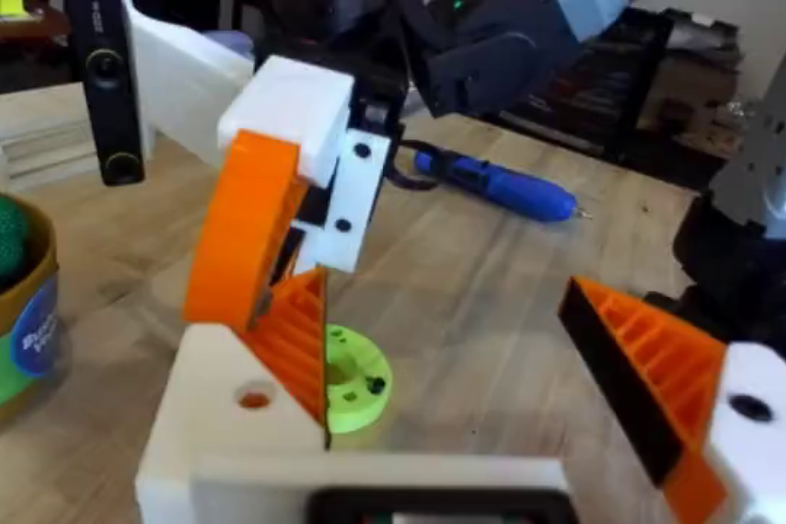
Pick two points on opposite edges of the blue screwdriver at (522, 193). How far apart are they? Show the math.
Real span ≈ 24.0 cm
Endpoints: (415, 158), (591, 216)
Apparent span = √((591 − 415)² + (216 − 158)²) = 185 px
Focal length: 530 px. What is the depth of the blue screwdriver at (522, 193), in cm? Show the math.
Depth = focal length × real span ÷ apparent span = 530 × 24.0 ÷ 185 = 68.8 cm
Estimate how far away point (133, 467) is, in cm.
31.0
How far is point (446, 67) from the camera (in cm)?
27.6
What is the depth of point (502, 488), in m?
0.08
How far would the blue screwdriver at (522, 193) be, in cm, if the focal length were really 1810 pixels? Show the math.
Depth = focal length × real span ÷ apparent span = 1810 × 24.0 ÷ 185 = 234.8 cm
